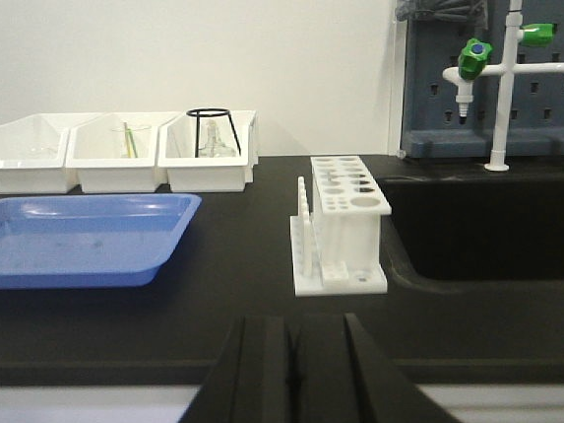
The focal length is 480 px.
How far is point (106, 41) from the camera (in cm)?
104.2
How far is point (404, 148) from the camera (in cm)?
103.9
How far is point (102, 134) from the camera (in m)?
0.951
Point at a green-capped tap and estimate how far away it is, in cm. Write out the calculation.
Location: (475, 53)
Edges: (461, 54), (485, 65)
Span in pixels = sqrt((485 - 461)^2 + (65 - 54)^2) = 26 px
Real span ≈ 3.8 cm
Depth = focal length * real span / span in pixels = 480 * 3.8 / 26 = 70.2 cm
